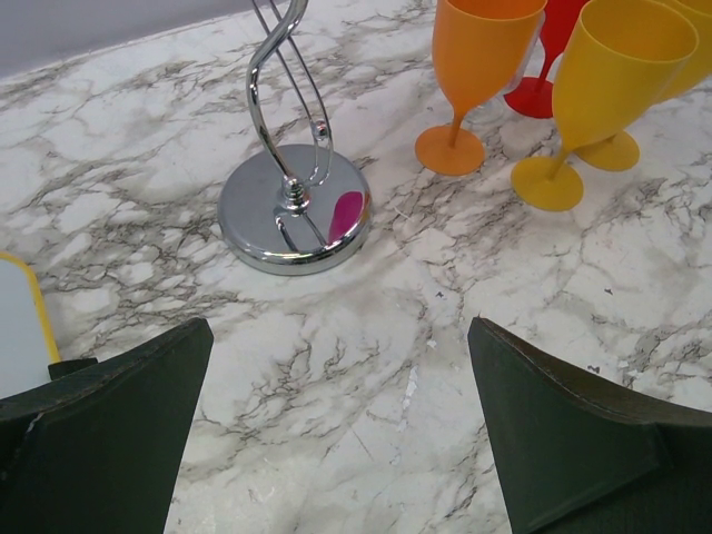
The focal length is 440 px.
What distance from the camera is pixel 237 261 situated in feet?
1.298

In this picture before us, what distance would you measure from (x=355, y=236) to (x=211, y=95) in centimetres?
27.4

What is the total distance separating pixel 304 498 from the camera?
30.0cm

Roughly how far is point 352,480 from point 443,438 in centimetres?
7.3

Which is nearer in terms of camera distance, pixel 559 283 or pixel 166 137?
pixel 559 283

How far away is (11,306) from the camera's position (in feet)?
1.060

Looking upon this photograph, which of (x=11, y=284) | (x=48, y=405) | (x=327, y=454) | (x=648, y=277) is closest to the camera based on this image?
(x=48, y=405)

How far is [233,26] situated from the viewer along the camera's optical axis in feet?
1.924

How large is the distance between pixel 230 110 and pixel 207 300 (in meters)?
0.245

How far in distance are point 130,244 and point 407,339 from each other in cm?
26.9

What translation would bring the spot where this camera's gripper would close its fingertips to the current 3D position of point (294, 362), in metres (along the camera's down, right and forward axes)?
(0.053, -0.046, 0.200)

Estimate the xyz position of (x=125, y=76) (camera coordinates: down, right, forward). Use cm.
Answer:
(-24.0, -28.7, 52.7)

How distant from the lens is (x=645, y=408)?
0.235 ft

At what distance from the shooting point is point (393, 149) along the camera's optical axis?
0.472 m

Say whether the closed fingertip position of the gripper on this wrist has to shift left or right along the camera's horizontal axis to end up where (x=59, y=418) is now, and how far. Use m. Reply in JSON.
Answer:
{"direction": "left", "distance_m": 0.045}

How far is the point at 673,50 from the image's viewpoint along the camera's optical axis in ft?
1.059

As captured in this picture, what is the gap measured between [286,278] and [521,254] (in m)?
0.218

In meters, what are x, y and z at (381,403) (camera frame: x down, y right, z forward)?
(0.100, 0.016, 0.335)

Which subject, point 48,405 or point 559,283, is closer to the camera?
point 48,405

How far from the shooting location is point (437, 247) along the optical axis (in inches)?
16.10

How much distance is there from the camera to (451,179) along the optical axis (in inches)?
17.81

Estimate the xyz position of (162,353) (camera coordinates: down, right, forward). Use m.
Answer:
(0.021, -0.051, 0.113)

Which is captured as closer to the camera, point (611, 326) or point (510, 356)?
point (510, 356)

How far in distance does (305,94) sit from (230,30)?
17.0 centimetres

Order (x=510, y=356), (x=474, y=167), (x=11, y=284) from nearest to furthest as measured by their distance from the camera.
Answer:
(x=510, y=356), (x=11, y=284), (x=474, y=167)

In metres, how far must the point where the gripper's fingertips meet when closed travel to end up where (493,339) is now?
0.051

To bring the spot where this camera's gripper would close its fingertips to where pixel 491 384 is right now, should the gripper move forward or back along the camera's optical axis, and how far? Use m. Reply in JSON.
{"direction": "back", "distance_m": 0.022}
